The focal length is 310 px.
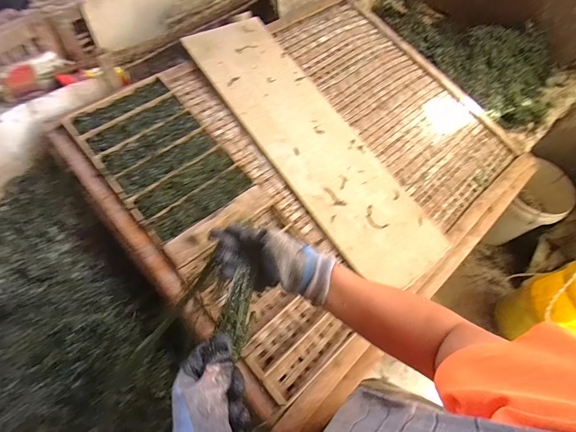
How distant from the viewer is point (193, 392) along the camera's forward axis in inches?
12.78

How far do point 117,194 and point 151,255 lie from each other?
0.475 ft

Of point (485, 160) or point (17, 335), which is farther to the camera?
point (485, 160)

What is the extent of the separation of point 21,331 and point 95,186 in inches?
10.90

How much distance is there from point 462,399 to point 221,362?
0.24 metres

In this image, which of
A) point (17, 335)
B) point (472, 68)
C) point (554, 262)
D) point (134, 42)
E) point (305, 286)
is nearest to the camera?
point (305, 286)

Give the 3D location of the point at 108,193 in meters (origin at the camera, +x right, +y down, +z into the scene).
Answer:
(-0.356, -0.044, 0.618)

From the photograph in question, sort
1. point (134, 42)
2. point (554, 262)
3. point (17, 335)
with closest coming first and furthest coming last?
point (17, 335)
point (134, 42)
point (554, 262)

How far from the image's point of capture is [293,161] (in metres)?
0.72

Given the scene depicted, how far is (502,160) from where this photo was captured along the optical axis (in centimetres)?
87.0

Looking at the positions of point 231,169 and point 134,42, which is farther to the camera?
point 134,42

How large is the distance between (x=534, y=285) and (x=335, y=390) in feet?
3.56

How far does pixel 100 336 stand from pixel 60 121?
460 mm

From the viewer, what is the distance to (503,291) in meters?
1.45

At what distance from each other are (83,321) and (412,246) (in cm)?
65.8

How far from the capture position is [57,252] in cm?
65.5

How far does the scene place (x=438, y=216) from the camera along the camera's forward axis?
2.510 ft

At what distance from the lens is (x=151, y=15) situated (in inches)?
31.51

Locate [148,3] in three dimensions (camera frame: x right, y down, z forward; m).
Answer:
(-0.350, -0.534, 0.784)

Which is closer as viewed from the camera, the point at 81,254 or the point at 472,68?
the point at 81,254

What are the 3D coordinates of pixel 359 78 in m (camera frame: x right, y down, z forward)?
(0.201, -0.385, 0.874)

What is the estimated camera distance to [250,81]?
0.79 m

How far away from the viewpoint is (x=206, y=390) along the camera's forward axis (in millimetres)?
324
